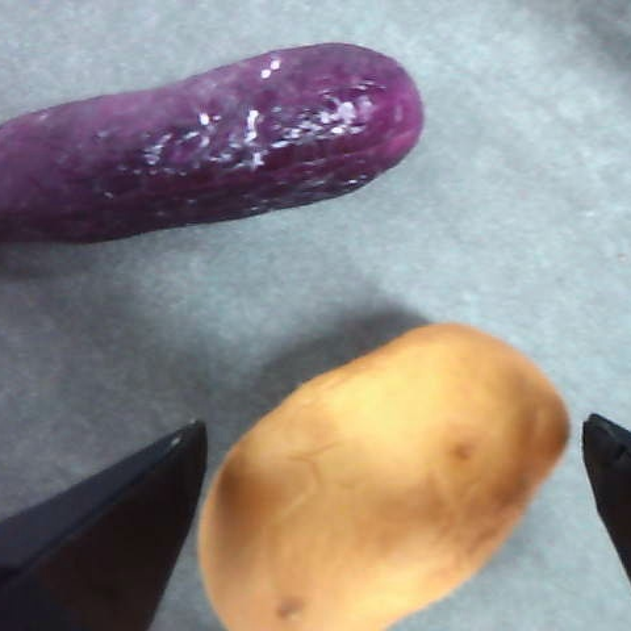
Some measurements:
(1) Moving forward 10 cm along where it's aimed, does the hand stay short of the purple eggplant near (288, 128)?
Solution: no
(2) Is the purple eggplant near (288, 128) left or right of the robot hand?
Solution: I'm going with left.
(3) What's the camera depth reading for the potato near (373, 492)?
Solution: Somewhere near 13 cm.
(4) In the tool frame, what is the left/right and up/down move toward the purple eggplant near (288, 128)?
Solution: Go 3 cm left and 6 cm up.
